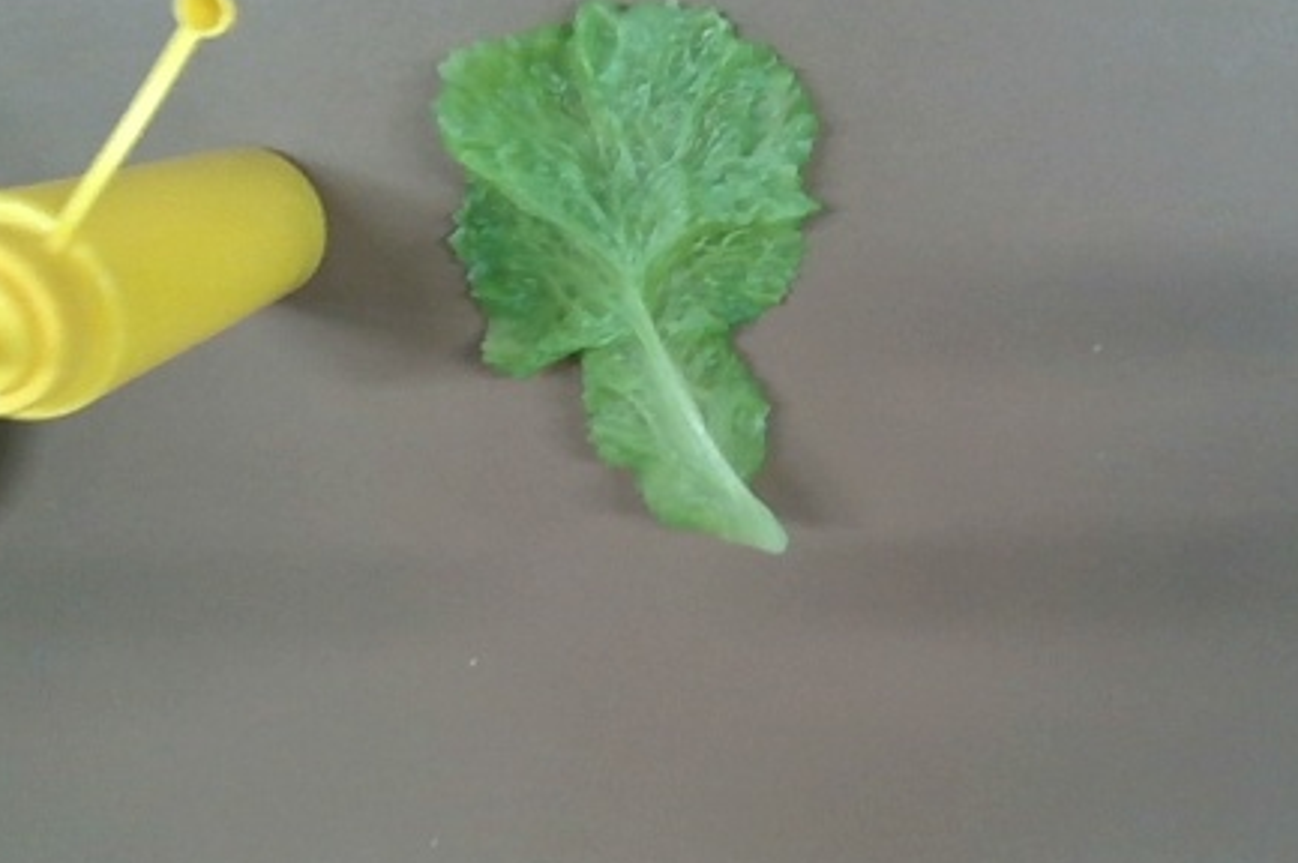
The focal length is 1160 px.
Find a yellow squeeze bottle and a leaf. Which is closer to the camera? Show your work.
Yellow squeeze bottle: at (22, 301), depth ≈ 22.7 cm
Leaf: at (628, 139), depth ≈ 34.2 cm
Depths: 22.7 < 34.2
Closer to the camera: yellow squeeze bottle
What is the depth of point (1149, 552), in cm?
40.1
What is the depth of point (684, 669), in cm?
42.1
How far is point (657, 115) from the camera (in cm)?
34.2
